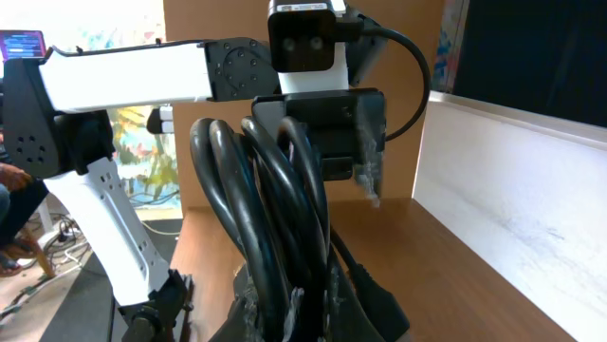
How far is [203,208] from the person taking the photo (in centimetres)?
101.1

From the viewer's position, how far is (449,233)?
93.8cm

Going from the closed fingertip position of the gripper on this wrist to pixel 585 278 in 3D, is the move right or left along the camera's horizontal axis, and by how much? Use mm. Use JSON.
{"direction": "right", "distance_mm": 534}

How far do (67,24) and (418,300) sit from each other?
258.4 cm

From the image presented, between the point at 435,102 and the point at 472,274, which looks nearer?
the point at 472,274

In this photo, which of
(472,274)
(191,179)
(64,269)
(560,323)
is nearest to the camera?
(560,323)

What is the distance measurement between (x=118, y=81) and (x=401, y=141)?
0.93 metres

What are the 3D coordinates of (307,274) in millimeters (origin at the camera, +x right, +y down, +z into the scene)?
(2, 29, 86)

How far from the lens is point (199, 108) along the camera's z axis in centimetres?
90.8

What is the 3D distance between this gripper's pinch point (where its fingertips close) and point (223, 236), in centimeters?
81.8

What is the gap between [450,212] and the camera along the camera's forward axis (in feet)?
3.09

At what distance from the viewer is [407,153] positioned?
3.583 ft

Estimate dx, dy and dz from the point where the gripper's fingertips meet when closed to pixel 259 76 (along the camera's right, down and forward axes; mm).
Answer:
(-39, -123, 196)

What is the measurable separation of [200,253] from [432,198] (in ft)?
2.47

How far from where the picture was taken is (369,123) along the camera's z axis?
0.723 feet

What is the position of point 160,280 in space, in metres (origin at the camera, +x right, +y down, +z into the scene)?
(-0.202, 0.160, 0.440)

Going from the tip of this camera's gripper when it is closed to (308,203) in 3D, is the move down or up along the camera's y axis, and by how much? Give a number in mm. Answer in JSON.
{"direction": "up", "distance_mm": 25}

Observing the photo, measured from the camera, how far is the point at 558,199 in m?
0.62

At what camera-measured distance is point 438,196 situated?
3.294ft

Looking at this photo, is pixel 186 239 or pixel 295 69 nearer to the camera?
pixel 295 69

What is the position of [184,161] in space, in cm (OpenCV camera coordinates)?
(-36.5, -2.4, 96.3)

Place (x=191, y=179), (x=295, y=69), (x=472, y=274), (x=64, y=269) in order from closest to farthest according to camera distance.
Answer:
(x=295, y=69)
(x=472, y=274)
(x=191, y=179)
(x=64, y=269)

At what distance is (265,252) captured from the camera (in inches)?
2.99

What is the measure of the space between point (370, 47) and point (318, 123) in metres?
0.11

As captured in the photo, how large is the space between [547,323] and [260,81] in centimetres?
75.2
